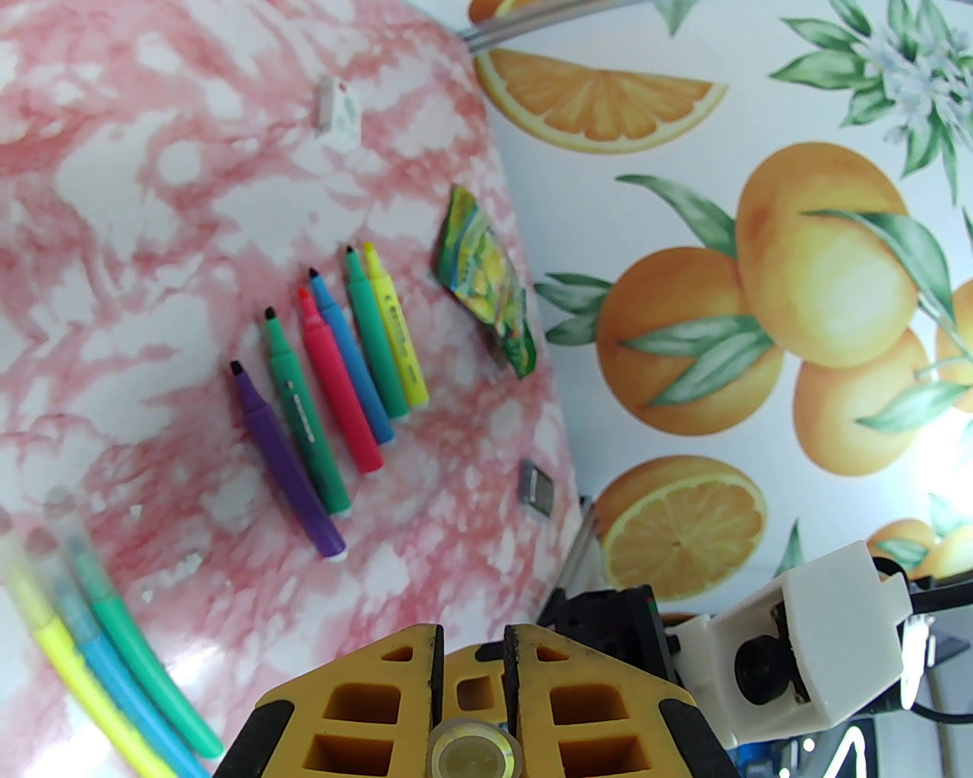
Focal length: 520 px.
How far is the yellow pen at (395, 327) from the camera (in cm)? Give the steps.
Physical span: about 11.8 cm
Edge pixels: (369, 242), (420, 406)
Apparent span = sqrt((420 - 369)^2 + (406 - 242)^2) = 172 px
Distance from the camera = focal length * physical span / apparent span = 520 * 11.8 / 172 = 35.7 cm
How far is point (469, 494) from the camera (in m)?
0.435
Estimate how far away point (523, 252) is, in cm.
64.0
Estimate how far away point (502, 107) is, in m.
0.649
